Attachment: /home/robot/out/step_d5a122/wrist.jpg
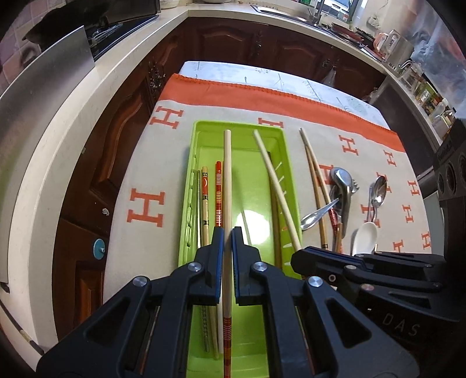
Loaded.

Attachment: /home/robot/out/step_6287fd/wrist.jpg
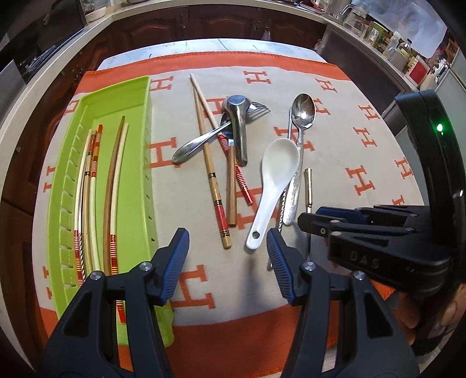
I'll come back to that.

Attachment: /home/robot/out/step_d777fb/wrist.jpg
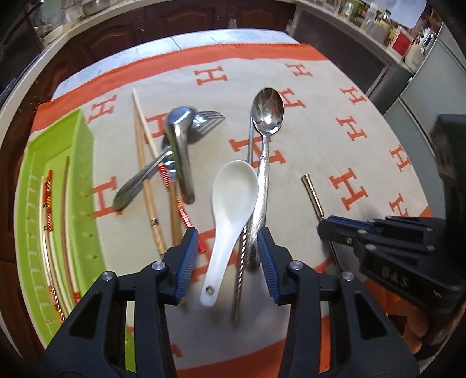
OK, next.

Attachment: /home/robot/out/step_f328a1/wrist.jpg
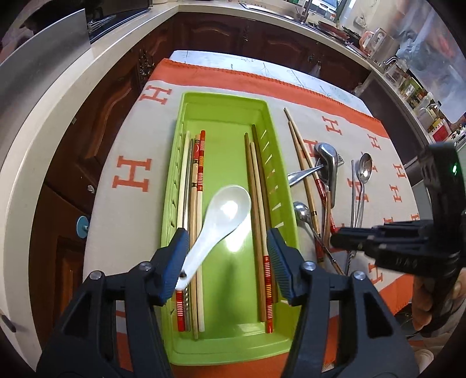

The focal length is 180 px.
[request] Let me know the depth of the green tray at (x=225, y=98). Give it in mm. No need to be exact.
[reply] 225 millimetres
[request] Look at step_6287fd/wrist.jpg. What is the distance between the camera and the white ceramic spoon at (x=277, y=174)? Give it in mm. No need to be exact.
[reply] 196 millimetres
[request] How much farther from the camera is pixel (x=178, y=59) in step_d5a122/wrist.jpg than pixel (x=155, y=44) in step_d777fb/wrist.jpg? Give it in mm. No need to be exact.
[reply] 282 millimetres
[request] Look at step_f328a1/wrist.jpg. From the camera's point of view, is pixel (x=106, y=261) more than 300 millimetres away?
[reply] No
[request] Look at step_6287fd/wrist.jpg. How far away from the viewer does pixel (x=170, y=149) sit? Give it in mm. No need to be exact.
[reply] 202 millimetres
